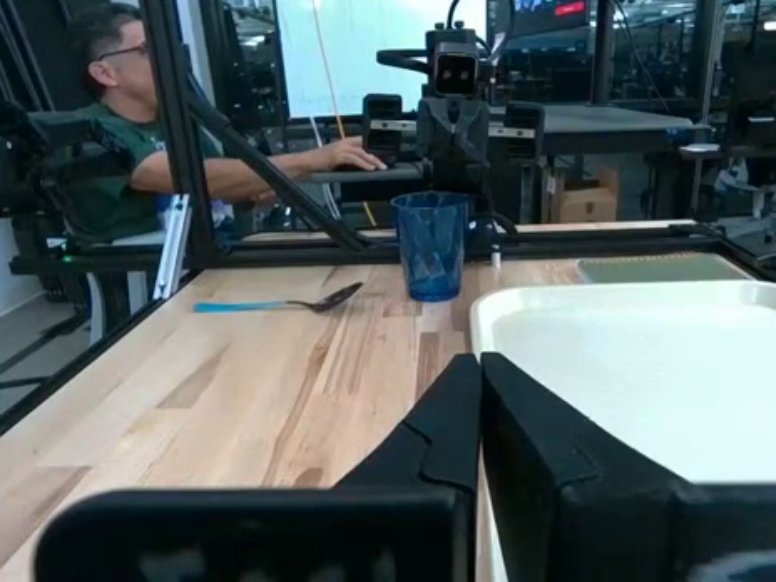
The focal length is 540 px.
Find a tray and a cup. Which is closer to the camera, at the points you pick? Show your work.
Tray: at (731, 373), depth: about 45.2 cm
Cup: at (430, 211), depth: about 58.0 cm
Compare the depths: 45.2 < 58.0
Closer to the camera: tray
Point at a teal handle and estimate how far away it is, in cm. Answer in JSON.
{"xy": [208, 306], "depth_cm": 63.1}
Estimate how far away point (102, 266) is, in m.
0.76
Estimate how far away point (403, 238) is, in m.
0.61
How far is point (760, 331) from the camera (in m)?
0.52
